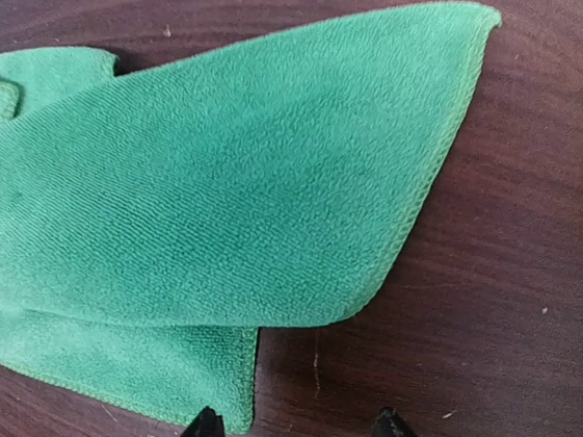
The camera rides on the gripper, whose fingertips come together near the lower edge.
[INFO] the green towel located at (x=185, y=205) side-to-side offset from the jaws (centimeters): left: 3.6
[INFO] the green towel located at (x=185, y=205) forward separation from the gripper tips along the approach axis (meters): 0.043
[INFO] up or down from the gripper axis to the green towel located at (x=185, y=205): up
